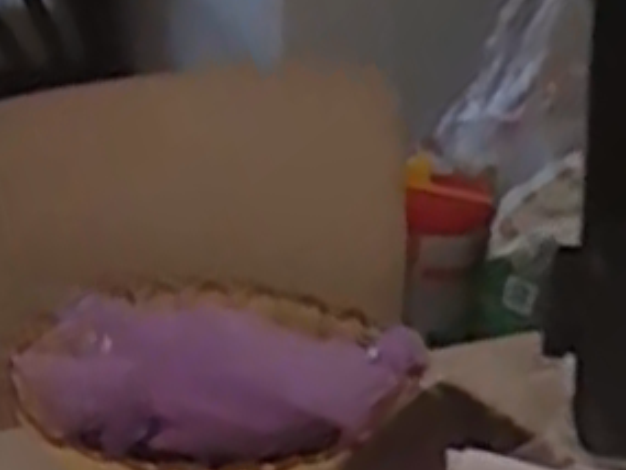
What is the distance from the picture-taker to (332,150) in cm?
125.7

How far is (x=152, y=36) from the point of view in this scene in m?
2.521

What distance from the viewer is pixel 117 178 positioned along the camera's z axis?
1.141 m

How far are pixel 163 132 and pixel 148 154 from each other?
0.022m

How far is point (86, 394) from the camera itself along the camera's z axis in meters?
0.690

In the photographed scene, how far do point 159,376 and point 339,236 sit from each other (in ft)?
2.062

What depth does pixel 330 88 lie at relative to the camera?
4.017ft

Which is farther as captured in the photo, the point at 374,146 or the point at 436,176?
the point at 436,176

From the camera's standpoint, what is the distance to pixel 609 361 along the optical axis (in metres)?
0.381

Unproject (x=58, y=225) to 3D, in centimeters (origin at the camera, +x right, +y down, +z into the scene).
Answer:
(-20.5, -0.8, 113.2)

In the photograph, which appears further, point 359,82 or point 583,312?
point 359,82

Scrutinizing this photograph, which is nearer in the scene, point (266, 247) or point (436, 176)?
point (266, 247)

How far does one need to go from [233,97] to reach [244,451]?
541 mm

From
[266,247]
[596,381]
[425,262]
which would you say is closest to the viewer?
[596,381]

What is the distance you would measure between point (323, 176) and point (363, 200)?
0.174ft

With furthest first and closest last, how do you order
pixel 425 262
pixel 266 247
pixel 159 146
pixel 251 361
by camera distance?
pixel 425 262, pixel 266 247, pixel 159 146, pixel 251 361

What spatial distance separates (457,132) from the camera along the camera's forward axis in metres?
1.506

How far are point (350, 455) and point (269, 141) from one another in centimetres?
58.4

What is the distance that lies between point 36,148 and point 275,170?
0.248 meters

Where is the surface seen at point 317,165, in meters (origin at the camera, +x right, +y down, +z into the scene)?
(0.003, -0.061, 1.257)

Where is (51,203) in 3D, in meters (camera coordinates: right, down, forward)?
(-0.206, -0.025, 1.110)

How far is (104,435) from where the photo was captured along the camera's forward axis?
0.692 m

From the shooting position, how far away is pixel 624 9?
1.396 ft
